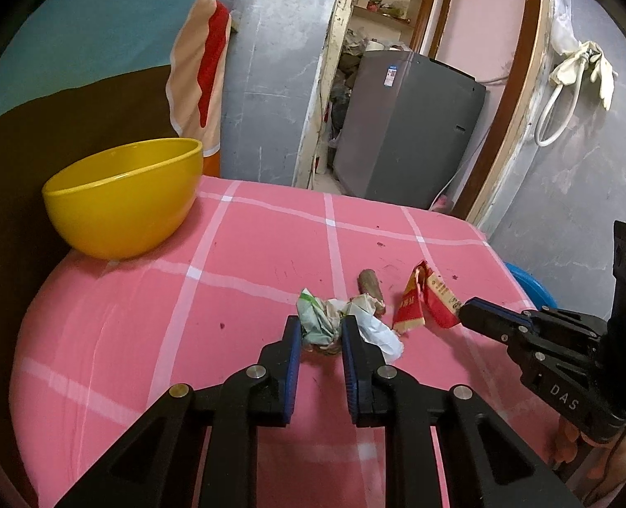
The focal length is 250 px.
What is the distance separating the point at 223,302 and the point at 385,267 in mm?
143

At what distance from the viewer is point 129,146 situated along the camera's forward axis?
184 mm

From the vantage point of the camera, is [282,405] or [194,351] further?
[194,351]

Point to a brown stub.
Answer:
(371, 288)

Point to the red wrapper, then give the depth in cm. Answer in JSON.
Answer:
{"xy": [416, 307], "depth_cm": 15.7}

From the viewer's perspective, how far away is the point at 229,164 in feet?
2.020

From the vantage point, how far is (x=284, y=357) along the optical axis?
88 millimetres

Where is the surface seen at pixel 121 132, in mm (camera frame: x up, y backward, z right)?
(127, -184, -200)

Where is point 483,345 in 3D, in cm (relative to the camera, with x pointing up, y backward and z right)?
(-7.6, -16.6, 14.1)

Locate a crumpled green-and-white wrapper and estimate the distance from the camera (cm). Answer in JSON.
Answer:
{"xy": [317, 325], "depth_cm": 12.0}

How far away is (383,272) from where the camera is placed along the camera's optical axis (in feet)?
0.714

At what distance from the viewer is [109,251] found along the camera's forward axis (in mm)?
129

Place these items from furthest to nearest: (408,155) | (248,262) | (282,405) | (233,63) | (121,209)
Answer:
(408,155)
(233,63)
(248,262)
(121,209)
(282,405)

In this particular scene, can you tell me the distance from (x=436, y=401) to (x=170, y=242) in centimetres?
19.3

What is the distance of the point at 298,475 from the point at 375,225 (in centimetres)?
24.4

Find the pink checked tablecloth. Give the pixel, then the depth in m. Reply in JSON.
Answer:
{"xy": [255, 245], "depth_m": 0.199}

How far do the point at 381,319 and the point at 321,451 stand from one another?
10.4 centimetres

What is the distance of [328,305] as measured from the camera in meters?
0.130

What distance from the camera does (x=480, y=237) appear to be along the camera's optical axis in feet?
0.949

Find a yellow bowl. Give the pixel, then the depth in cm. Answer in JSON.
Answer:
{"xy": [123, 195], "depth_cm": 10.9}

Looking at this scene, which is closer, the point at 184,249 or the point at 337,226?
the point at 184,249

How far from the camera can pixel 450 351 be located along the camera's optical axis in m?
0.159
